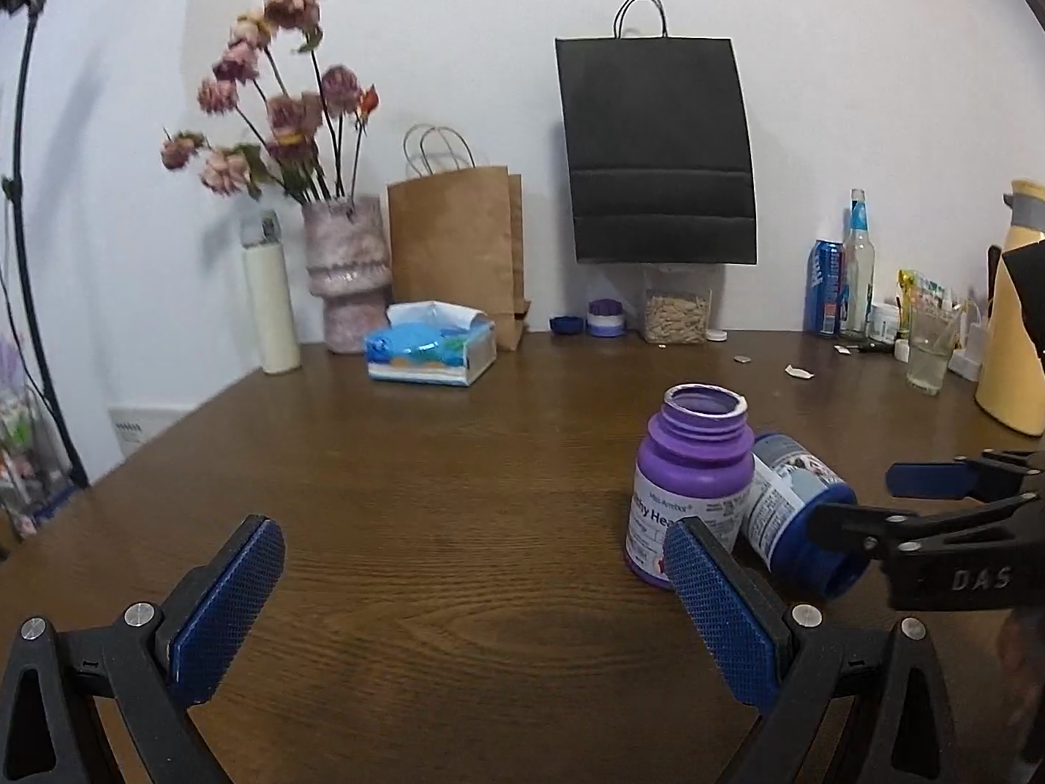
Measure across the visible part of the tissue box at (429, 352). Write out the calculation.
Real size ≈ 10.0 cm
Opposite edges: (427, 382), (434, 301)
Size in pixels = sqrt((434 - 427)^2 + (382 - 301)^2) = 81 px
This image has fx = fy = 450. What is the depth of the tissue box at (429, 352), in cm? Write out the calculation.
Depth = focal length * real size / size in pixels = 450 * 10.0 / 81 = 55.6 cm
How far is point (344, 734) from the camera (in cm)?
14.5
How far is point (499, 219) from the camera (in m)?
0.596
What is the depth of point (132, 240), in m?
0.783
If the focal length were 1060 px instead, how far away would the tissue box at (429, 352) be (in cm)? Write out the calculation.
Depth = focal length * real size / size in pixels = 1060 * 10.0 / 81 = 130.9 cm
